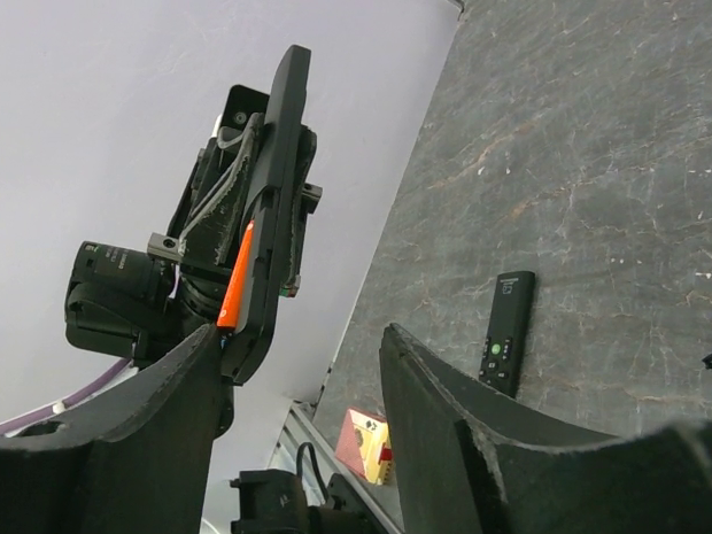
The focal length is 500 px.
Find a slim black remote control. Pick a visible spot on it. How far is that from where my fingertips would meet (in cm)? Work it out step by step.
Where the fingertips would meet: at (301, 333), depth ≈ 15.0 cm
Slim black remote control: at (503, 355), depth ≈ 41.9 cm
Ahead = object depth - fingertip depth = 41.9 - 15.0 = 26.9 cm
Right of the fingertips ≈ 16.8 cm
Down from the fingertips ≈ 4.9 cm
Distance = sqrt(ahead^2 + right^2 + down^2) = sqrt(26.9^2 + 16.8^2 + 4.9^2) = 32.1 cm
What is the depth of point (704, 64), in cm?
35.7
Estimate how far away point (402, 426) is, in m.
0.118
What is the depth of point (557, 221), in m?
0.434
